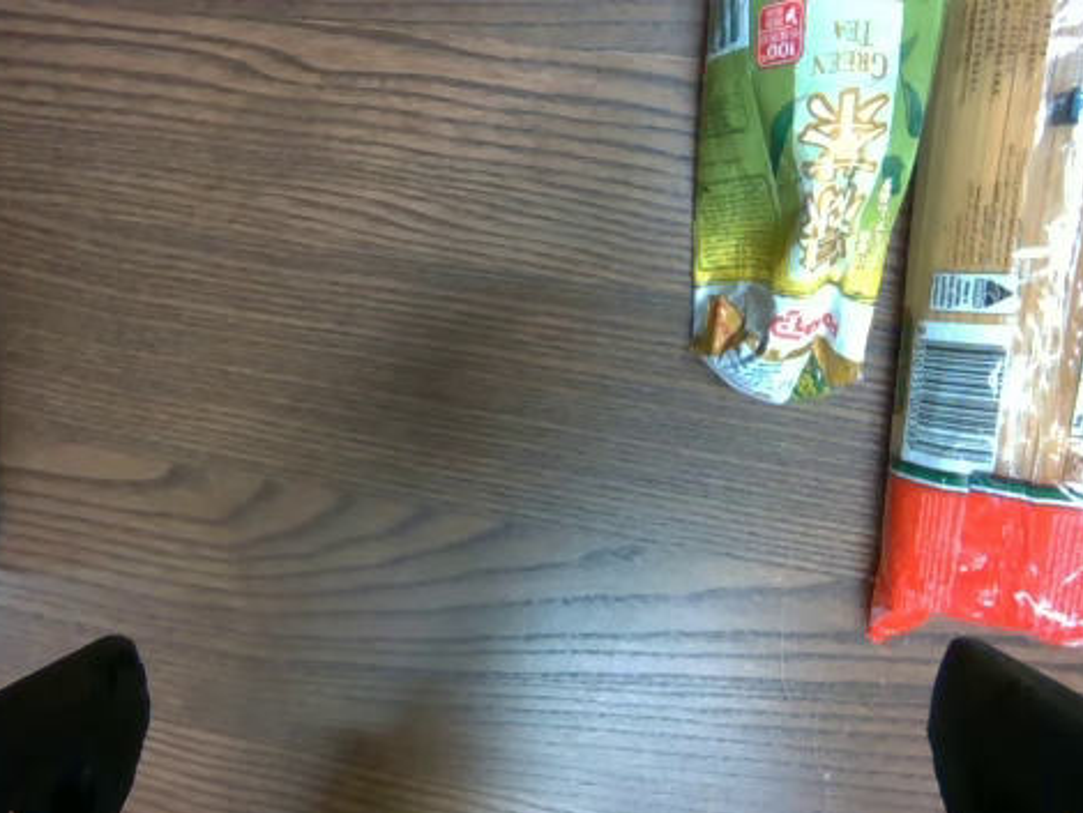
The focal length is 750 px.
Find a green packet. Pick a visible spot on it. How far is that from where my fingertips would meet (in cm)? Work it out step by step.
Where the fingertips would meet: pixel (519, 682), depth ≈ 9.5 cm
Green packet: pixel (816, 77), depth ≈ 18.7 cm
Forward = object depth - fingertip depth = 18.7 - 9.5 = 9.2 cm
Right of the fingertips ≈ 7.4 cm
Down from the fingertips ≈ -11.9 cm
Total distance = √(forward² + right² + down²) = √(9.2² + 7.4² + (-11.9)²) = 16.8 cm
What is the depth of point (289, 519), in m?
0.296
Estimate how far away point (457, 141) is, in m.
0.252
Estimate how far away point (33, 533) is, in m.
0.315
